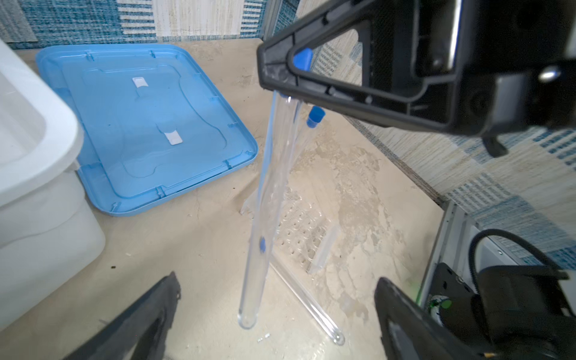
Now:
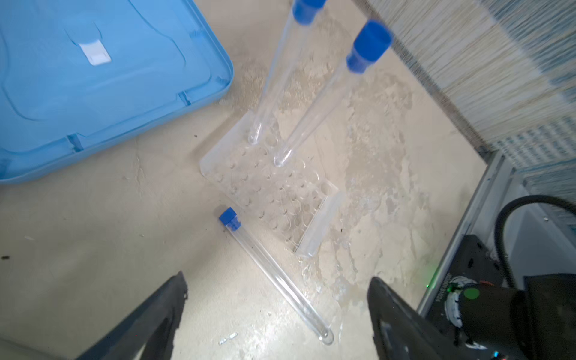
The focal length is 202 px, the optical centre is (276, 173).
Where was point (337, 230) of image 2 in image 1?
[337, 256]
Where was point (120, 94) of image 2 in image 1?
[188, 162]
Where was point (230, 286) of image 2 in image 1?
[262, 296]
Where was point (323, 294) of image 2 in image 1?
[332, 306]
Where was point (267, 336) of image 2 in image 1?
[292, 337]
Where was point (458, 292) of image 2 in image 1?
[438, 306]
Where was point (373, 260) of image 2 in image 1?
[368, 281]
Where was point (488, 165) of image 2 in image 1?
[444, 210]
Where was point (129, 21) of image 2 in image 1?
[192, 118]
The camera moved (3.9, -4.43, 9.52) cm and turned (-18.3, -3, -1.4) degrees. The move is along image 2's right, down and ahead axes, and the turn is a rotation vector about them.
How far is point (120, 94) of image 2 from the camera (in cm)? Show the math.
Same point in image 1: (188, 162)
Lens distortion: small
Without the rotation = (188, 162) rotated by (18.3, 3, 1.4) degrees = (196, 93)
Parallax in x = 196 - 120 = 76 px
Pixels from centre = 196 - 276 = -80 px
Depth = (focal length · move right - pixels from centre · move ahead) / parallax = (202 · 3.9 - (-80) · 9.52) / 76 = (787.8 - (-761.6)) / 76 = 1549.4 / 76 = 20.4 cm
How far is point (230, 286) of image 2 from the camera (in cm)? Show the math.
Same point in image 1: (262, 296)
Lens distortion: small, but non-square pixels can throw off triangulation
Depth by eye ≈ 19.4 cm
